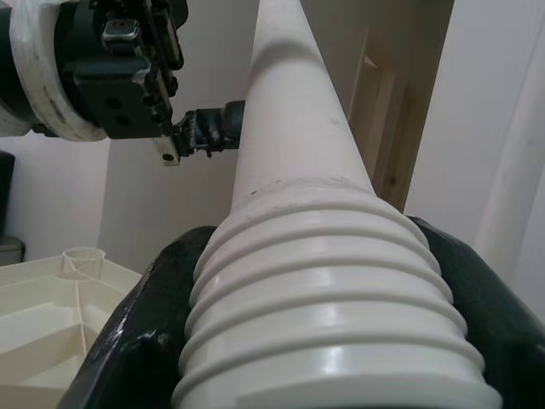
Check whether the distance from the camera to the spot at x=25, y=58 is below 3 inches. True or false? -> False.
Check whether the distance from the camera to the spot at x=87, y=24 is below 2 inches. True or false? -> False.
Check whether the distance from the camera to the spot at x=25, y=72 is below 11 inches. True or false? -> True.
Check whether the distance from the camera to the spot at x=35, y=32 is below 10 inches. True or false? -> True.
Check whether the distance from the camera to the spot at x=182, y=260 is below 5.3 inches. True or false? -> True.
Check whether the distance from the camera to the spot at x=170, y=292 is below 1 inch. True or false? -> False.
